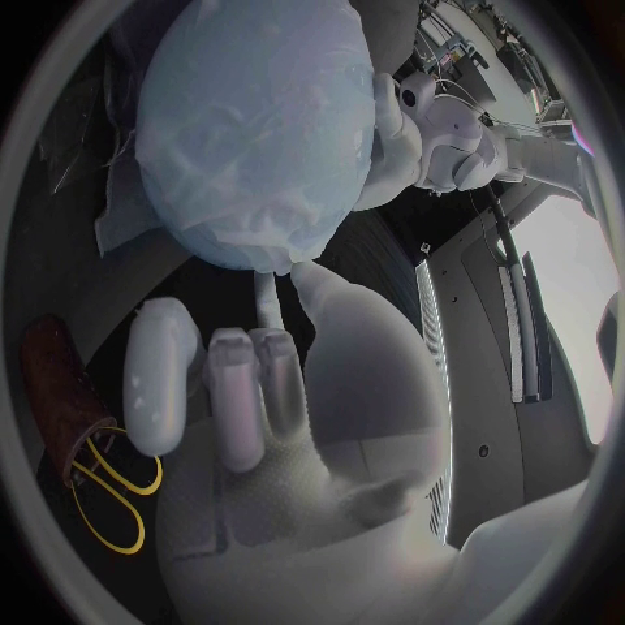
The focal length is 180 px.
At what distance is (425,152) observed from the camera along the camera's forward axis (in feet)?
0.465

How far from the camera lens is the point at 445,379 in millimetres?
1105

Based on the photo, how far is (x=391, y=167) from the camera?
154 millimetres

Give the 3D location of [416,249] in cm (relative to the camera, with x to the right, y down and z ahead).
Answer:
(161.5, -74.4, 226.2)

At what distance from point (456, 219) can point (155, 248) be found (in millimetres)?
2992

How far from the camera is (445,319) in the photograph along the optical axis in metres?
1.457

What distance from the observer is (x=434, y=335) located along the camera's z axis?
1480mm

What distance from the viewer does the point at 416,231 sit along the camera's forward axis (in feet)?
7.057

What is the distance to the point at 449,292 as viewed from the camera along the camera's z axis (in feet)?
5.189

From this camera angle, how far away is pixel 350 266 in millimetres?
1219

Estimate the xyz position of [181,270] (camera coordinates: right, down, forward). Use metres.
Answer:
(-0.243, -0.064, 0.284)

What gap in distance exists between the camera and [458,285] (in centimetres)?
150.1

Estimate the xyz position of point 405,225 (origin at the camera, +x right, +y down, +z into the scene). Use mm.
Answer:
(1403, -984, 2172)
